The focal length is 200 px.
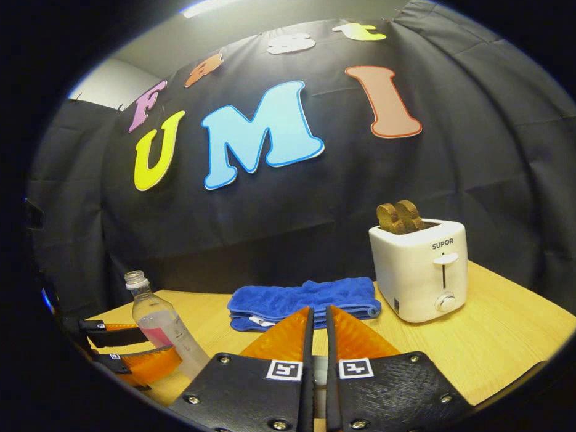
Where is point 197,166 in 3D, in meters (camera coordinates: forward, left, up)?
(0.560, 0.288, 0.176)

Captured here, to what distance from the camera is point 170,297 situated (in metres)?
0.580

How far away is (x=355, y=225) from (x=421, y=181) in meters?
0.225

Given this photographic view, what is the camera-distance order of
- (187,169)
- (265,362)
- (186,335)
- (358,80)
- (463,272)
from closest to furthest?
(265,362) → (186,335) → (463,272) → (358,80) → (187,169)

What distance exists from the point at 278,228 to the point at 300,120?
333 mm

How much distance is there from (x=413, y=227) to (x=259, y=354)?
32.4 cm

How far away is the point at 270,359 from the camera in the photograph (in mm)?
68

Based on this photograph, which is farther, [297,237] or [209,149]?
[209,149]

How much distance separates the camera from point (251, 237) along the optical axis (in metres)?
0.528

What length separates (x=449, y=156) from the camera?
391 millimetres

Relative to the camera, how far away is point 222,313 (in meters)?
0.428

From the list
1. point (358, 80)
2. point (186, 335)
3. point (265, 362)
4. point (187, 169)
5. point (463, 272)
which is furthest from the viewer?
point (187, 169)

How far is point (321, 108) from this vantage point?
0.468 metres

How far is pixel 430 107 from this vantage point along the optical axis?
1.291ft

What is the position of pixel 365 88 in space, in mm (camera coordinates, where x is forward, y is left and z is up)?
(437, -206, 432)

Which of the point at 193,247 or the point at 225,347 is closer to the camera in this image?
the point at 225,347

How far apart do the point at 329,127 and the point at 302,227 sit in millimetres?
305

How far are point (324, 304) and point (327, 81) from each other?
2.209ft

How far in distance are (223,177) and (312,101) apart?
351 mm

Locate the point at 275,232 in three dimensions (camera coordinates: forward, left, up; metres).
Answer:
(0.512, 0.032, -0.047)

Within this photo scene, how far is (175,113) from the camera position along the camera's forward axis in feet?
1.982

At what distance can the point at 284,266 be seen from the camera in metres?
0.516

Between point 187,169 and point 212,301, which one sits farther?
point 187,169
